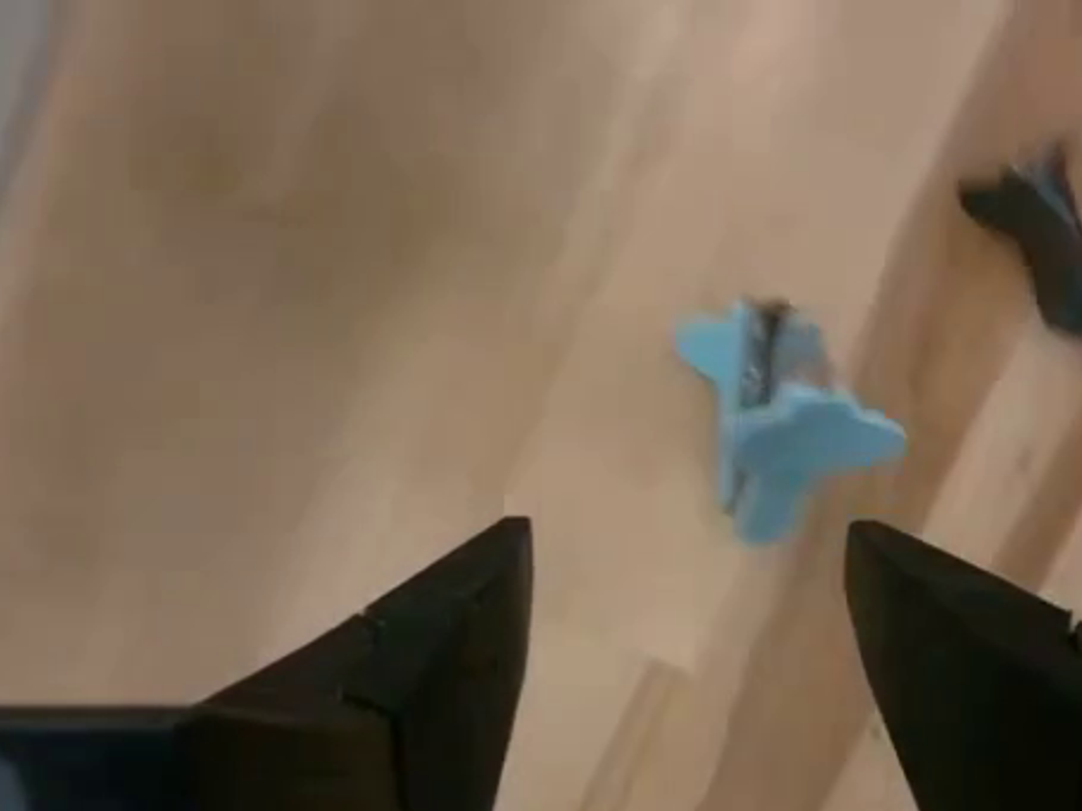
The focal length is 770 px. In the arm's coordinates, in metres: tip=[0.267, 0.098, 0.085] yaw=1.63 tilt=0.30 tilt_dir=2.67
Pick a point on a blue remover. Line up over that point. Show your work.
Blue remover: at (774, 424)
Where the gripper would land: (614, 482)
Gap right in the image ≈ 0.026 m
Gap up in the image ≈ 0.016 m
Image right, in the arm's axes = (cos(yaw), sin(yaw)) = (cos(1.63), sin(1.63)) = (-0.059, 0.998)
Image up, in the arm's axes = (-sin(yaw), cos(yaw)) = (-0.998, -0.059)
Move = gap right × image right + gap up × image up = 0.026 × (-0.059, 0.998) + 0.016 × (-0.998, -0.059) = (-0.018, 0.025) m
Target = tip + move = (0.267, 0.098) + (-0.018, 0.025) = (0.249, 0.123) m
Distance to move = √((-0.018)² + 0.025²) = 0.031 m
Lined up before moving (within 0.02 m)? 0.031 ≥ 0.02, so no
